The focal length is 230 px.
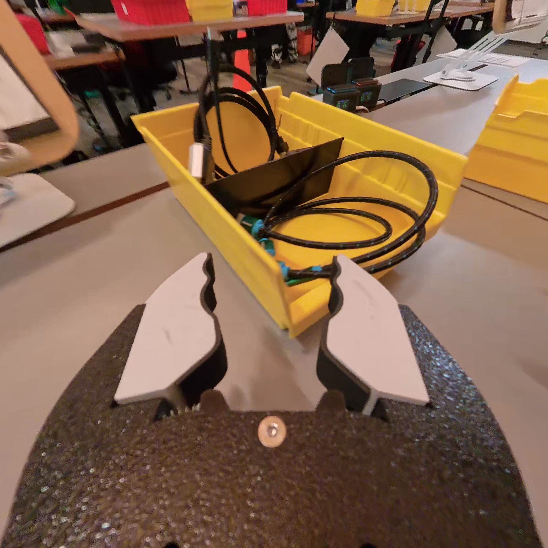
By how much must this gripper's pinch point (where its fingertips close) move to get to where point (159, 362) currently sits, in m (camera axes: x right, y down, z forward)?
(-0.033, 0.037, -0.076)

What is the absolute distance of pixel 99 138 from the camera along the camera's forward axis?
2.071 meters

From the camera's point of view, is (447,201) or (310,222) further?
(310,222)

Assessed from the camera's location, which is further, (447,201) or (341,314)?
(447,201)

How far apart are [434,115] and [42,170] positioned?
2334mm

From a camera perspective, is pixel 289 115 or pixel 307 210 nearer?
pixel 307 210

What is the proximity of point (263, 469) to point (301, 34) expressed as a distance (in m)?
5.948

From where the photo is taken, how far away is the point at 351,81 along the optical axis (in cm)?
55.7

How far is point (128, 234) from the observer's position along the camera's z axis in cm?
29.4

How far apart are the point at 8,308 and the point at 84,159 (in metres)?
2.195

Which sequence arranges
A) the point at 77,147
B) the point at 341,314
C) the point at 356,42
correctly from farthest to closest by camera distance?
1. the point at 356,42
2. the point at 77,147
3. the point at 341,314

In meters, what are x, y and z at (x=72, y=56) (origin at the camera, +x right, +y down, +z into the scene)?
(-0.877, -0.944, 0.999)

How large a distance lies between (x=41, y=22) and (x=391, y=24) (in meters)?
2.837

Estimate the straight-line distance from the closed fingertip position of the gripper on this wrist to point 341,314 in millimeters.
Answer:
69

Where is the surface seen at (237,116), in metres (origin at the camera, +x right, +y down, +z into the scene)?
(-0.052, -0.224, 0.327)

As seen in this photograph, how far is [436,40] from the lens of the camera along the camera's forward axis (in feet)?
8.841

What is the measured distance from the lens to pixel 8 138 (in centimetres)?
21.6

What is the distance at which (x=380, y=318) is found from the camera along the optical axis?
0.269 feet

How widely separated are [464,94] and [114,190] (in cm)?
93.8

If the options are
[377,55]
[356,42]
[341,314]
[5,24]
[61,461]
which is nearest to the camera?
[61,461]

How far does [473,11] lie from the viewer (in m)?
2.617

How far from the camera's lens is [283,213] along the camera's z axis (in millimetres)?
296

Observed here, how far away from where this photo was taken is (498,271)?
255 mm

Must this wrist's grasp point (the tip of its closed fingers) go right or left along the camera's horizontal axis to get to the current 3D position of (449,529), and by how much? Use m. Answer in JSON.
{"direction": "right", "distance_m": 0.029}

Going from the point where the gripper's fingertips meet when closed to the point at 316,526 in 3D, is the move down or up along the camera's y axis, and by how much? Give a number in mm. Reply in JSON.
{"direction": "down", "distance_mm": 52}

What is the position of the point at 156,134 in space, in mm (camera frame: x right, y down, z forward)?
(-144, -172, 282)

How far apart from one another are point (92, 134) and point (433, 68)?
2.675 meters
